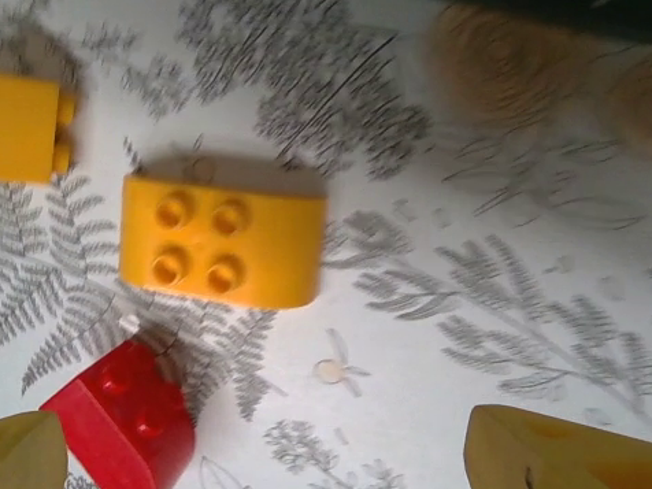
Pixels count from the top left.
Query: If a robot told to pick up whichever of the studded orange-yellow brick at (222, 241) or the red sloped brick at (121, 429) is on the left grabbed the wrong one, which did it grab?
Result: the studded orange-yellow brick
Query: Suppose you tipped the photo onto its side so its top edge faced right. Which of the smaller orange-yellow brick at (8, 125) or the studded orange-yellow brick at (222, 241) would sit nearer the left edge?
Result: the studded orange-yellow brick
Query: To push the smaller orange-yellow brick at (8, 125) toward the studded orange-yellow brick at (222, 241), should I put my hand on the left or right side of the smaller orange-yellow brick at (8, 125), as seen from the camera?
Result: left
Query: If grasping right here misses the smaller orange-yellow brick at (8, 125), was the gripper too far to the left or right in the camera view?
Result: right
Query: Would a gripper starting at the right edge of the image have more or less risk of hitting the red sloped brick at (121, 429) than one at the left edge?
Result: less
